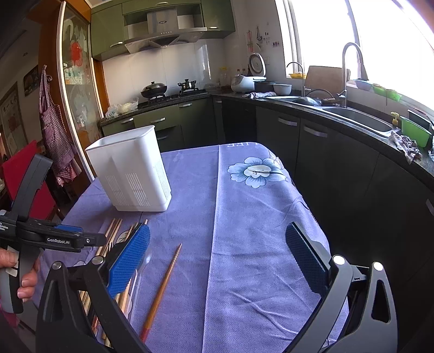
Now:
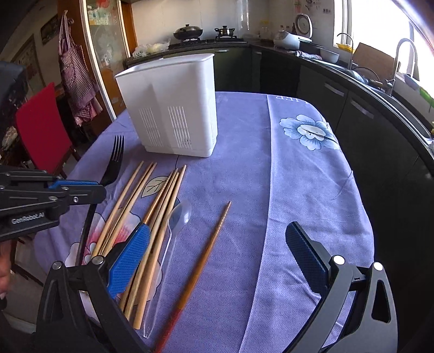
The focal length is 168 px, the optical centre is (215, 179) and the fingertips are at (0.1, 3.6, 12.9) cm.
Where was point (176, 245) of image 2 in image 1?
[141, 281]
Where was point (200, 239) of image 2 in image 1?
[159, 275]
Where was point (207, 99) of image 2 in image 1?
[154, 166]
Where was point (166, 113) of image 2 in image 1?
[125, 179]
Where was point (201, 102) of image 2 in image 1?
[148, 169]
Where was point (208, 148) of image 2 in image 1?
[163, 204]
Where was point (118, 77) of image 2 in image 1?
[88, 150]
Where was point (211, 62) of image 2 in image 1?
[153, 134]
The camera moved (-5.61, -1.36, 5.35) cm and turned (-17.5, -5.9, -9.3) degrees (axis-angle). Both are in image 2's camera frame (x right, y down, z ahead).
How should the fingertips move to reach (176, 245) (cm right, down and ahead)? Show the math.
Match in image 1: (141, 281)
Lens distortion: too large to triangulate
Depth by eye: about 18.5 cm
Right of the camera: about -4.7 cm
Down from the camera: about 7.9 cm
Offset = (right, down, depth) - fingertips = (-4.7, 7.9, 18.5) - (0.1, 3.6, 12.9) = (-4.8, 4.3, 5.6) cm
Between the fingers? no
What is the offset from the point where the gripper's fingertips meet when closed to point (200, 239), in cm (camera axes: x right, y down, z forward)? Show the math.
Match in image 1: (159, 275)
Lens distortion: too large to triangulate
Depth by eye: about 18.9 cm
Right of the camera: about -1.8 cm
Down from the camera: about 7.1 cm
Offset = (right, down, depth) - fingertips = (-1.8, 7.1, 18.9) - (0.1, 3.6, 12.9) = (-1.9, 3.5, 6.0) cm
Between the fingers? no
